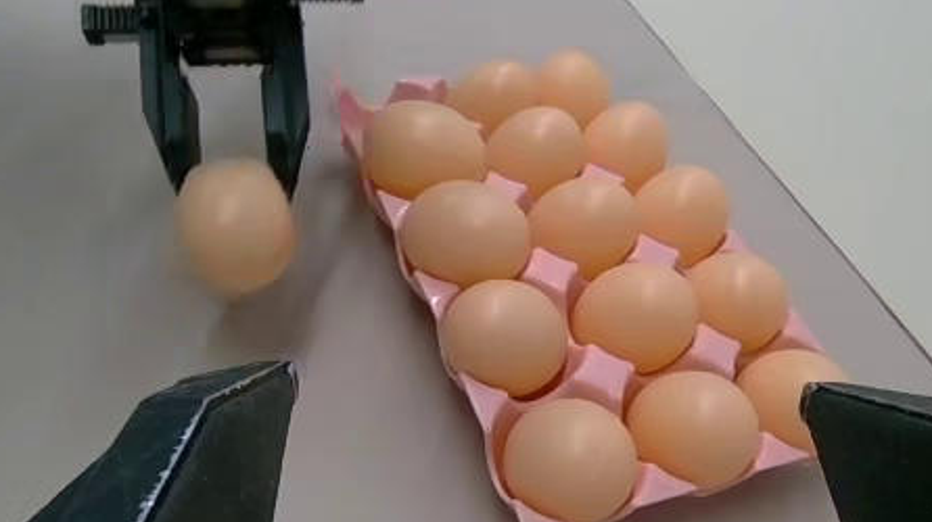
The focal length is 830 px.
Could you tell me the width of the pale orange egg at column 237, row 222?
The width of the pale orange egg at column 237, row 222 is 3.7 centimeters.
